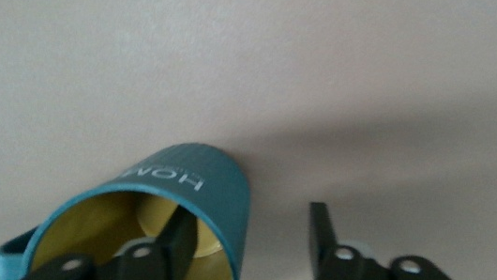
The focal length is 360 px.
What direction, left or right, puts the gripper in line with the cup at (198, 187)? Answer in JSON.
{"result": "left"}

